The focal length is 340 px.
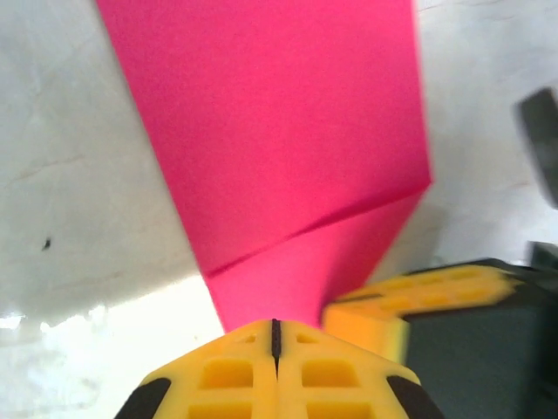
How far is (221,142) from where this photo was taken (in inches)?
4.02

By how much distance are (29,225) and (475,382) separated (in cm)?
12.9

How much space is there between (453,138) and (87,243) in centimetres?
14.2

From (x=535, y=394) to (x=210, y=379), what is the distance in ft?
0.298

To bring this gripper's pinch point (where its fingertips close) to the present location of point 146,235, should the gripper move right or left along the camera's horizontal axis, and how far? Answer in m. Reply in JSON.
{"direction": "left", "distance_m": 0.038}

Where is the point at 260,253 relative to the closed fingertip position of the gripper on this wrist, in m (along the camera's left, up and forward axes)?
(0.006, 0.020, 0.025)

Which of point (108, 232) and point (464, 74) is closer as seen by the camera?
point (108, 232)

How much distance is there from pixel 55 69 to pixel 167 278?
0.063 metres

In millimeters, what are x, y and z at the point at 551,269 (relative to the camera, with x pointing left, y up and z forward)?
(-104, -22, 128)

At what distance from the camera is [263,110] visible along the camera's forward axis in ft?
0.343

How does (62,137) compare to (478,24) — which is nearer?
(62,137)

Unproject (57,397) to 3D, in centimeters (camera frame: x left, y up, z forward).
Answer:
(6.5, -5.6, 10.2)

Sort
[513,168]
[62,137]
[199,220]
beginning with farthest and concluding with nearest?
[513,168]
[199,220]
[62,137]

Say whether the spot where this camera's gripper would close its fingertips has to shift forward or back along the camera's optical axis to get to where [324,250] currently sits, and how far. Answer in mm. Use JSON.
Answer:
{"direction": "forward", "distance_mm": 37}

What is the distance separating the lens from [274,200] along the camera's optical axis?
115 mm

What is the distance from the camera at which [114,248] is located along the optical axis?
9.7 centimetres

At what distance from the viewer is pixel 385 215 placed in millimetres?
138

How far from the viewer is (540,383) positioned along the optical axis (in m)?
0.095

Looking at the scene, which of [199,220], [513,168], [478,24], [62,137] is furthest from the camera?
[513,168]

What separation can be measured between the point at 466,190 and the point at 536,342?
81 millimetres

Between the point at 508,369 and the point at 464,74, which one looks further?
the point at 464,74

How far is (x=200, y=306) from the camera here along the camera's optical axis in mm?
114

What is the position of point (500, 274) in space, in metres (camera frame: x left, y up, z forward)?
(-0.078, -0.022, 0.117)

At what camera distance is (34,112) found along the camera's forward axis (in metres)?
0.081

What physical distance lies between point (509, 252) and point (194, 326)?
0.561 feet

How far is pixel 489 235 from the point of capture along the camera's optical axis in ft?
0.567

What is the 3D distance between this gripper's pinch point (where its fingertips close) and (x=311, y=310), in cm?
4.5
